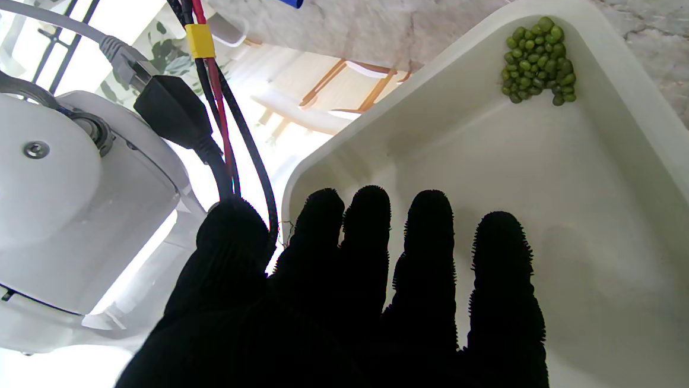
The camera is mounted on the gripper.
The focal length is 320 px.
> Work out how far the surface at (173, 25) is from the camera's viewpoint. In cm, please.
The depth is 101.3 centimetres.
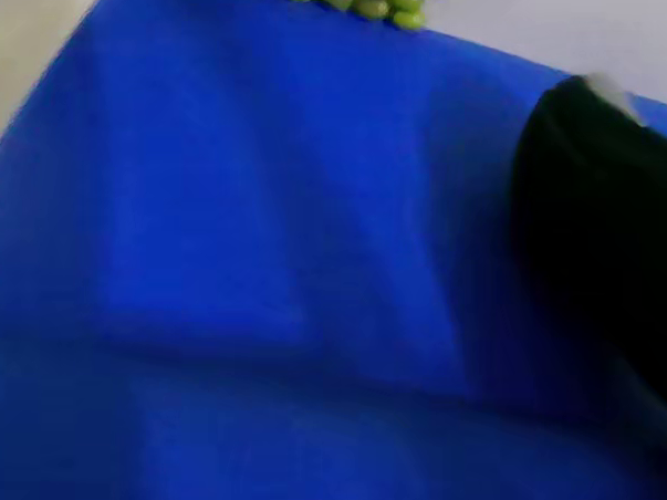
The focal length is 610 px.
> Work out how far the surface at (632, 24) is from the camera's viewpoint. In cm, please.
The depth is 10.1 centimetres.
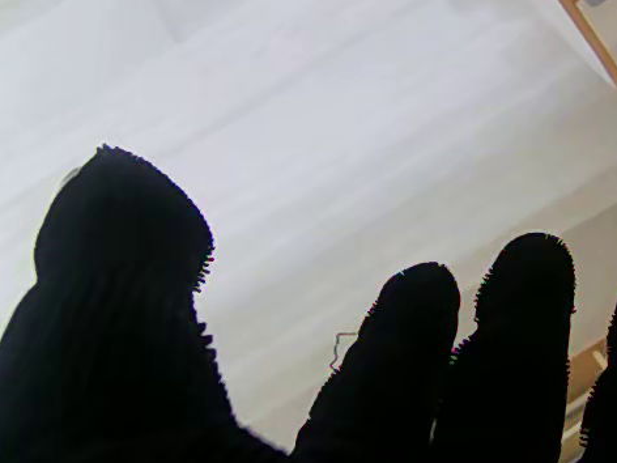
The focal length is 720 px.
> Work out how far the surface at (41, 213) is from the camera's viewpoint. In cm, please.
The depth is 52.1 centimetres.
